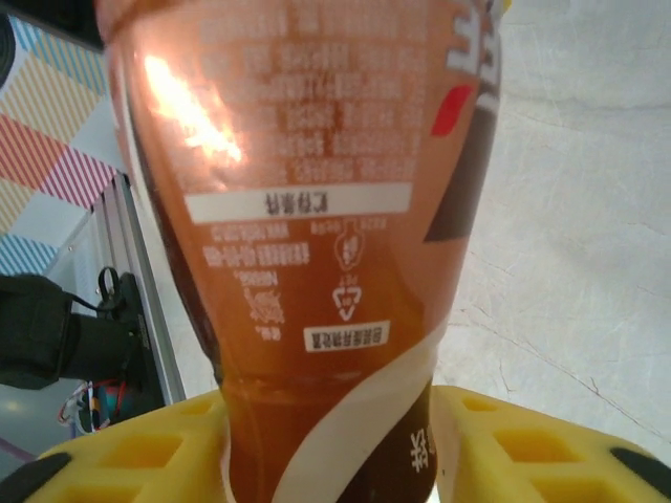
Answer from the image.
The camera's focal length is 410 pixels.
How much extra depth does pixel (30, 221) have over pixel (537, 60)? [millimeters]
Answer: 346
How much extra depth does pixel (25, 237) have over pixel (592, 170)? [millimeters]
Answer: 397
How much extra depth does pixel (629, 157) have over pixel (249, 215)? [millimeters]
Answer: 156
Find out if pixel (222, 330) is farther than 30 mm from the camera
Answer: Yes.
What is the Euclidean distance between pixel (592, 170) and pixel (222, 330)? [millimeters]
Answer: 232
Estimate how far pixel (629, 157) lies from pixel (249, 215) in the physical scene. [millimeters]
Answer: 234
